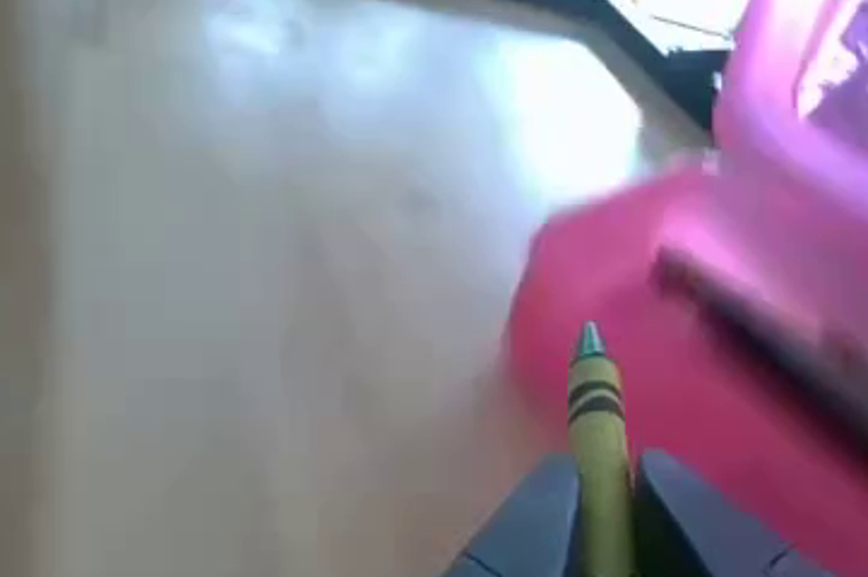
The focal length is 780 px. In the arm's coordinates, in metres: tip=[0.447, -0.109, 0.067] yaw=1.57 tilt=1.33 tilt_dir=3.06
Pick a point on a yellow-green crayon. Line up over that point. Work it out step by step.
Yellow-green crayon: pixel (599, 515)
Going straight down, the gripper lands at: (600, 486)
Offset right in the picture ≈ -0.004 m
Offset up in the picture ≈ -0.013 m
Picture right, in the arm's axes = (cos(yaw), sin(yaw)) = (cos(1.57), sin(1.57)) = (0.001, 1.000)
Picture up, in the arm's axes = (-sin(yaw), cos(yaw)) = (-1.000, 0.001)
Move = offset right · picture right + offset up · picture up = -0.004 · (0.001, 1.000) + (-0.013) · (-1.000, 0.001) = (0.013, -0.004) m
New position = tip + move = (0.447, -0.109) + (0.013, -0.004) = (0.460, -0.113) m
Length of the move = √(0.013² + (-0.004)²) = 0.014 m
Lined up already (within 0.02 m)? 0.014 < 0.02, so yes
